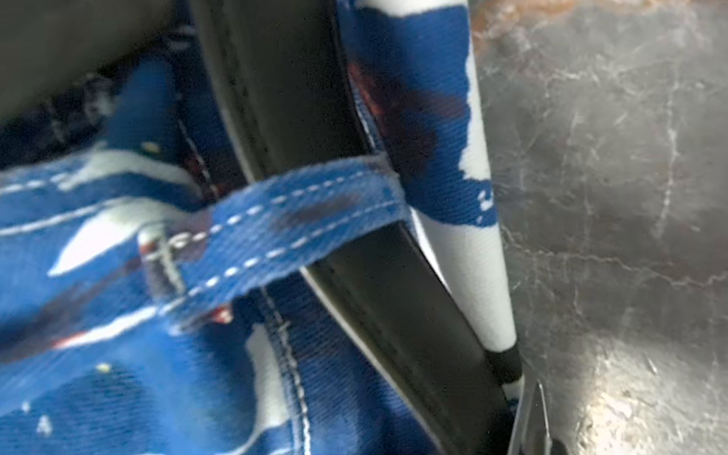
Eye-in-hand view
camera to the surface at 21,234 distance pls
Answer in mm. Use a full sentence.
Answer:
The range from the camera to the surface at 21,234 is 84 millimeters.
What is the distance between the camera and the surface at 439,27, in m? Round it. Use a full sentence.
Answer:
The depth of the surface at 439,27 is 0.10 meters.
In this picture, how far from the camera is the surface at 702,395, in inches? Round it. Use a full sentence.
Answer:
The surface at 702,395 sits 4 inches from the camera.
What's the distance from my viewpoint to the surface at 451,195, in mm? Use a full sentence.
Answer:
In this image, the depth of the surface at 451,195 is roughly 107 millimeters.
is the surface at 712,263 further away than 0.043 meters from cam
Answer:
yep
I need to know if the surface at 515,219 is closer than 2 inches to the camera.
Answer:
nope
